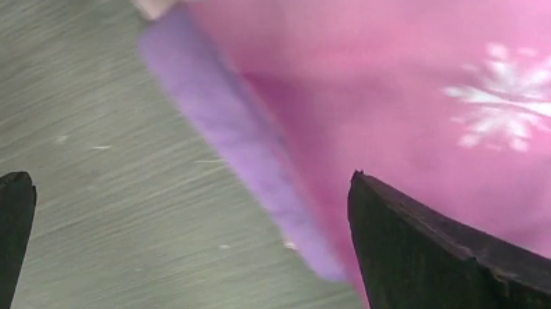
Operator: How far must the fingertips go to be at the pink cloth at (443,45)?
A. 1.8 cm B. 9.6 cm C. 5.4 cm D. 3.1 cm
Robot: B
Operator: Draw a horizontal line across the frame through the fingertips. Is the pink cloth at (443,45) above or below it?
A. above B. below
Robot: A
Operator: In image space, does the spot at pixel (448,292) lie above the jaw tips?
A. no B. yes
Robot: A
